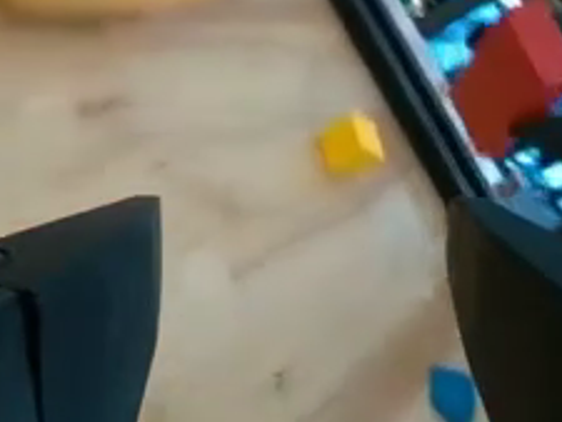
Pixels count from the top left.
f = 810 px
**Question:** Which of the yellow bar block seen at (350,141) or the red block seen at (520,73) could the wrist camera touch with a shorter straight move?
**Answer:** the red block

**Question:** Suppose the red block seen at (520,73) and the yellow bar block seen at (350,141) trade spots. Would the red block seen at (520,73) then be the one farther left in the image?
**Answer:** yes

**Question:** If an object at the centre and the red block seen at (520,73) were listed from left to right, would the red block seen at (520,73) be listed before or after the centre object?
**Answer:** after

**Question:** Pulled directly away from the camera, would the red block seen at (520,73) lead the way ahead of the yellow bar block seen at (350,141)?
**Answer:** no

